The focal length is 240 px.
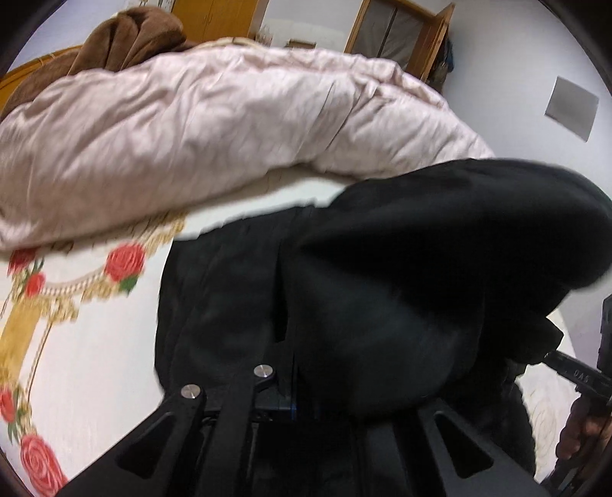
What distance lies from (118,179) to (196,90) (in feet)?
0.538

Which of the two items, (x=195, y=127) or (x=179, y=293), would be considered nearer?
(x=179, y=293)

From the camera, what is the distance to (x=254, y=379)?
2.58 inches

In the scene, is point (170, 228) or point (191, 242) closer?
point (191, 242)

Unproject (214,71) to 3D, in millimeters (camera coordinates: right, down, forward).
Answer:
(-144, -309, 266)

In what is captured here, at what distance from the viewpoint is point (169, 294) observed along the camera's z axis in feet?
0.600

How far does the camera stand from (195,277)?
19.0 cm

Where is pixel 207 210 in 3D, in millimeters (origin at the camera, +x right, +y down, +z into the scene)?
(-147, -81, 336)

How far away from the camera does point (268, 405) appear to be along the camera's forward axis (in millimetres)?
58

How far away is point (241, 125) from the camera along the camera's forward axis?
0.918 ft

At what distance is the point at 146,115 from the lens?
0.206 m

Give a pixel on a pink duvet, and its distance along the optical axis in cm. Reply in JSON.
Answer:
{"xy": [210, 126], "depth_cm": 25.4}

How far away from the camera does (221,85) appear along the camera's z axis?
0.834 feet

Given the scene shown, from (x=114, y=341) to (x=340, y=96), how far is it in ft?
1.670

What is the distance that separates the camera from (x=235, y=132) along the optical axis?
0.918 ft

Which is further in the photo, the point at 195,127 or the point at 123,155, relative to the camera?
the point at 195,127

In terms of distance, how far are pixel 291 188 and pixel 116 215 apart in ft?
1.017

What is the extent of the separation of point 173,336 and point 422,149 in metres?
0.529
